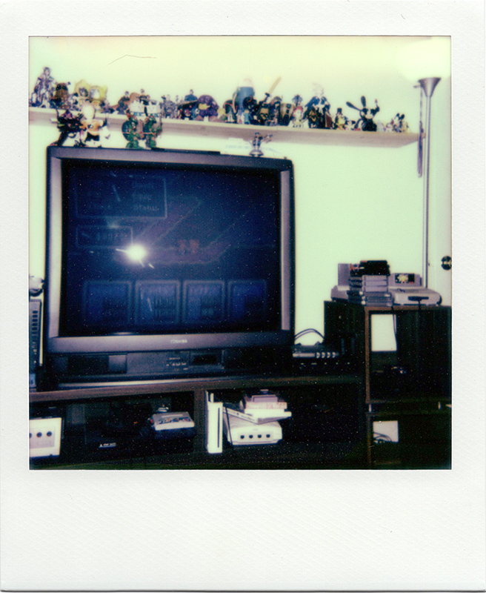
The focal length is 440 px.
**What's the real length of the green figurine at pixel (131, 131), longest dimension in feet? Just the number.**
0.4

